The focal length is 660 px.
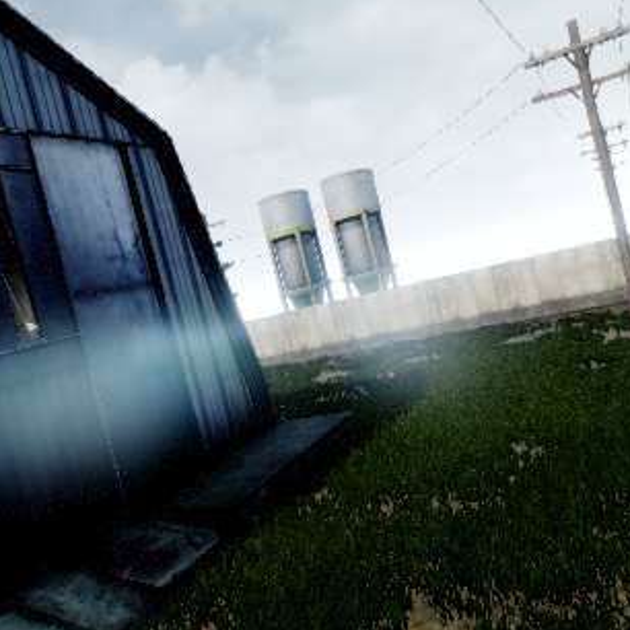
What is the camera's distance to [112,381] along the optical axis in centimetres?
1829

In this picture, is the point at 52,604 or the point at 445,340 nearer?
the point at 52,604

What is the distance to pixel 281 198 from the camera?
169ft

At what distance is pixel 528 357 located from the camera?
28019 mm

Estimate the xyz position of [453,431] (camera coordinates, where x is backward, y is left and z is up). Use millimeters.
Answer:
(-19429, -4082, -3420)

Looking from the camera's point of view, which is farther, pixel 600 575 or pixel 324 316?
pixel 324 316

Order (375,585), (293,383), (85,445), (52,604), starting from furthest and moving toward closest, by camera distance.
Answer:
(293,383), (85,445), (52,604), (375,585)

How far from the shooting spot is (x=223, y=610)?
39.2ft

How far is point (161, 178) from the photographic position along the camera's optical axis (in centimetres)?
2210

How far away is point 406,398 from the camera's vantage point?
25.2 meters

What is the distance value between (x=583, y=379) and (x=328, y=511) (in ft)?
34.5

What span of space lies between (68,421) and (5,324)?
9.64ft

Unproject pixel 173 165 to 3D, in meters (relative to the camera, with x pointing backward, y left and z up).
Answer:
(-22.61, 4.86, 5.14)

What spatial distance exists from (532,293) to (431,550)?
29440 mm

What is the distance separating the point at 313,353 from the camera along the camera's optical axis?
151 ft

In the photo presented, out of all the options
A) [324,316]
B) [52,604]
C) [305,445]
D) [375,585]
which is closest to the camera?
[375,585]

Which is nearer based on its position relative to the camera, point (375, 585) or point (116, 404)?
point (375, 585)

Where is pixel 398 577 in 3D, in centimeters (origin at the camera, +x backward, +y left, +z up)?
(-1216, -153, -482)

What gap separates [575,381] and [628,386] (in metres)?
1.53

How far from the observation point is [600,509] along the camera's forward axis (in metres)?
12.6

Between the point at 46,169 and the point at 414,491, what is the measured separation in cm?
1274

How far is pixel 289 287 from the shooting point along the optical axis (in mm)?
53058

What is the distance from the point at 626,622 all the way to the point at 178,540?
10.2 metres
